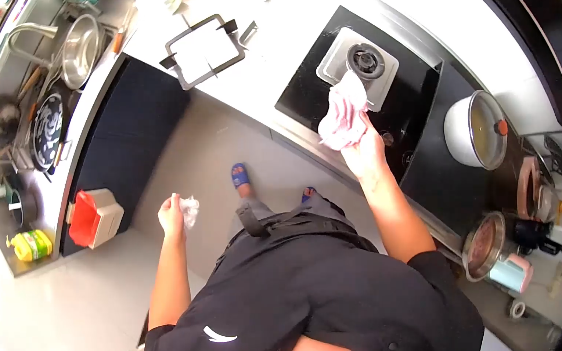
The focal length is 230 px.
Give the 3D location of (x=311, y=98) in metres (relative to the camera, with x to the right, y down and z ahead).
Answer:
(0.087, -0.212, 0.595)

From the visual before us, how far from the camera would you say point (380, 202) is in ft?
1.312

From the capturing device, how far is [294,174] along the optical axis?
1360 millimetres

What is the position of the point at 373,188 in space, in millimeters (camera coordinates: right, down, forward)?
(178, 26, 410)

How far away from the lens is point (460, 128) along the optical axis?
44.8cm

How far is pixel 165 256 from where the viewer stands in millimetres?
442

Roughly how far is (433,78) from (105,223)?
1.408 m

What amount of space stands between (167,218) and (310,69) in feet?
1.833

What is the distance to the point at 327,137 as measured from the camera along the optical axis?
48.1cm

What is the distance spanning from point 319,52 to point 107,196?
3.312 feet

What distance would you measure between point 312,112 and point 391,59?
12.25 inches

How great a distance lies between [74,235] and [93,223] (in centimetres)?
15.7

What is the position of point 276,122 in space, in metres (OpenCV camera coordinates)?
(-0.011, -0.145, 0.604)

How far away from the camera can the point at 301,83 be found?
0.590 m

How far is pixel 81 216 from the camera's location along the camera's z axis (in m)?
0.672

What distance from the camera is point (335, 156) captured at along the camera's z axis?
0.608 metres

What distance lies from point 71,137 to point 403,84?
1.235m

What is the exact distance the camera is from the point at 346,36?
0.568 m
